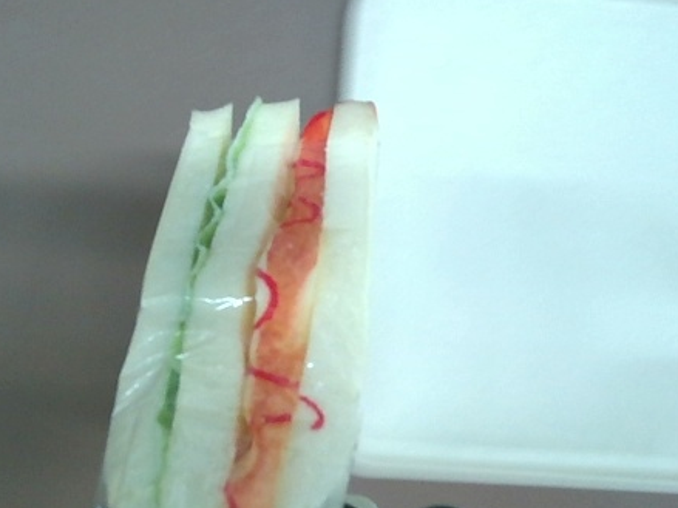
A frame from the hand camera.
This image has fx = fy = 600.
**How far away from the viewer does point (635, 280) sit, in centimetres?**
32.6 centimetres

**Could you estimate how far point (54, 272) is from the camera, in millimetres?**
313 millimetres

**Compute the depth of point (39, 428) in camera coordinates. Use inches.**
12.9 inches

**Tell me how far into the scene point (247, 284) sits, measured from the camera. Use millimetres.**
117 millimetres

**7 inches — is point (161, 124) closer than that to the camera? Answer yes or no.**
no

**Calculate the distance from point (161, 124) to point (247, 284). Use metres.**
0.211 metres

